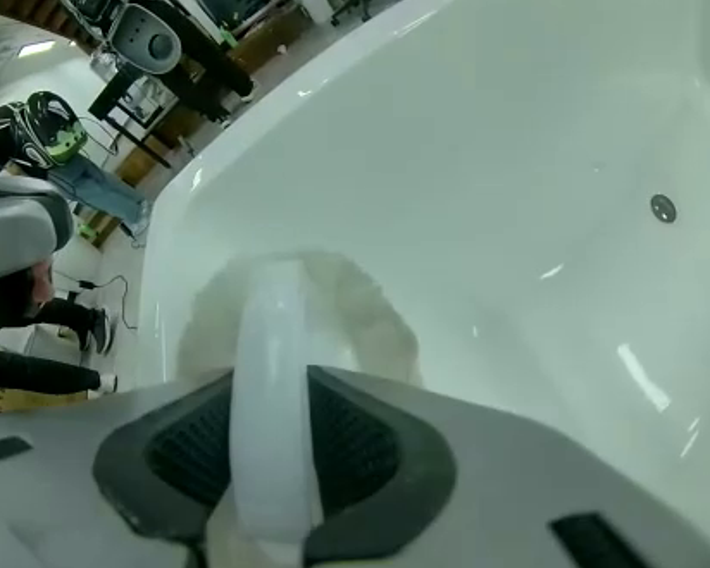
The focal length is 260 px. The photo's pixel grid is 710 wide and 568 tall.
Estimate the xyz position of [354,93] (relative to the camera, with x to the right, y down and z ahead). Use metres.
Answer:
(0.006, -0.139, 0.165)

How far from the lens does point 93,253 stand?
169.8cm

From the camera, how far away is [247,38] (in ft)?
5.066

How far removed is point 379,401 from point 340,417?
0.013m

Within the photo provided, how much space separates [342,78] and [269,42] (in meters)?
2.589

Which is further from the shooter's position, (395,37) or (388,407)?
(395,37)

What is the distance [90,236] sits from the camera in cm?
175.4

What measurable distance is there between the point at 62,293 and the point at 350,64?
262.9 centimetres

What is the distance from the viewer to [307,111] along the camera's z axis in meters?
0.161

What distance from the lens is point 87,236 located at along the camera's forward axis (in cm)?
172.7

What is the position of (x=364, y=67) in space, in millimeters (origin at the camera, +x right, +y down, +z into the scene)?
(16, -155, 155)

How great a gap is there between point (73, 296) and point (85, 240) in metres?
0.638

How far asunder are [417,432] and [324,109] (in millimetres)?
195

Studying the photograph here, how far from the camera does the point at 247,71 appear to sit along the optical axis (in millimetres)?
1753

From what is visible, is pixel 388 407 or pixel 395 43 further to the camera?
pixel 395 43

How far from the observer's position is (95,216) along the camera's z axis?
5.864 feet

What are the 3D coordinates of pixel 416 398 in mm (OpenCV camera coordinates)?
(18, 33, 76)

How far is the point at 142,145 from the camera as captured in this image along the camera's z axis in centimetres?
146.1

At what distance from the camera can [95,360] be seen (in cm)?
124.0

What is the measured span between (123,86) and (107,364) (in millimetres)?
1990
